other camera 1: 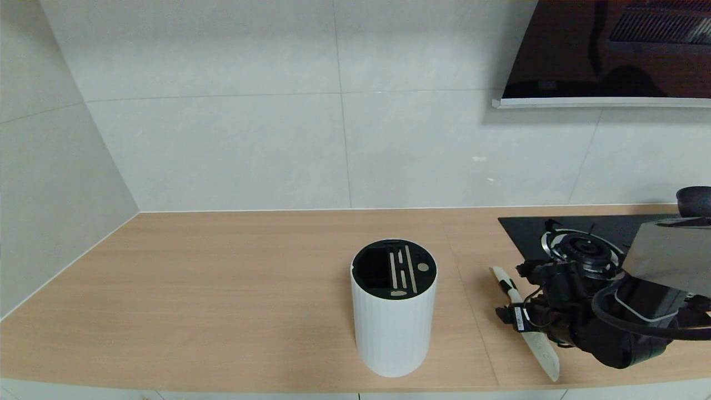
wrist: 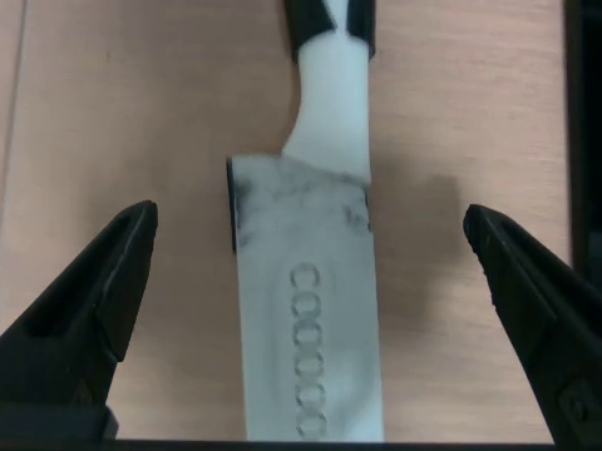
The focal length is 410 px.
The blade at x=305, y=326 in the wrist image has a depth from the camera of 4.9 inches.
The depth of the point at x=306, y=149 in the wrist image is 5.2 inches.
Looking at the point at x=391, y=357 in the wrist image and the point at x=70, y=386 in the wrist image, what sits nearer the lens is the point at x=70, y=386 in the wrist image.
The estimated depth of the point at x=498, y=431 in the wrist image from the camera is 5.3 inches.
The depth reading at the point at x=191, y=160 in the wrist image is 5.4 inches.
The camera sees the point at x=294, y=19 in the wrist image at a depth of 5.5 inches.
